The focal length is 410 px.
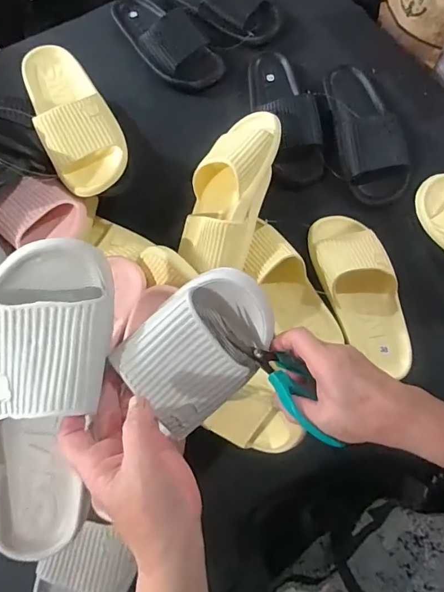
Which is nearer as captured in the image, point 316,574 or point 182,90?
point 316,574

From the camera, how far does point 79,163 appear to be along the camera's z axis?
53.9cm

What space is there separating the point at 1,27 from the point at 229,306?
112.7 cm

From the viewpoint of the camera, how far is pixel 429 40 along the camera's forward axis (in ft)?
2.255

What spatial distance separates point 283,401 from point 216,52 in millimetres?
651

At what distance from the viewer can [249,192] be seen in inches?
22.10

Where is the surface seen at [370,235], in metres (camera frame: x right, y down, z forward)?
(0.222, -0.094, 0.597)

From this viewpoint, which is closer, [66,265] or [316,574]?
[316,574]

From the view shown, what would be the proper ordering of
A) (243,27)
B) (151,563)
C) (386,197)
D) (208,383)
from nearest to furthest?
(151,563)
(208,383)
(386,197)
(243,27)

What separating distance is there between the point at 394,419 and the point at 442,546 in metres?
0.091

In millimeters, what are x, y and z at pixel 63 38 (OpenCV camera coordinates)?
(-307, -503, 744)

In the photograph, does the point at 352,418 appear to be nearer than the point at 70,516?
Yes

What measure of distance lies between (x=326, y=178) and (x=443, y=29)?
0.364m

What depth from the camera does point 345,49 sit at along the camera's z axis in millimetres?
725

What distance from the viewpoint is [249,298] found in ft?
1.270

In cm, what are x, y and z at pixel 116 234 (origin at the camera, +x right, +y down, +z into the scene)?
(-16.0, -9.9, 63.0)

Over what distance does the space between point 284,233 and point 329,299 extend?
0.408 feet

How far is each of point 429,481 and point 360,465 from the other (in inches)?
5.25

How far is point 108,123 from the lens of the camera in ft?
1.768

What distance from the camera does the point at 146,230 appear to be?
0.674 metres

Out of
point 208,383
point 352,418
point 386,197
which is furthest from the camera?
point 386,197

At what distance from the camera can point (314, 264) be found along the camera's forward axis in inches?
24.13

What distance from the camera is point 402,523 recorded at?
318mm
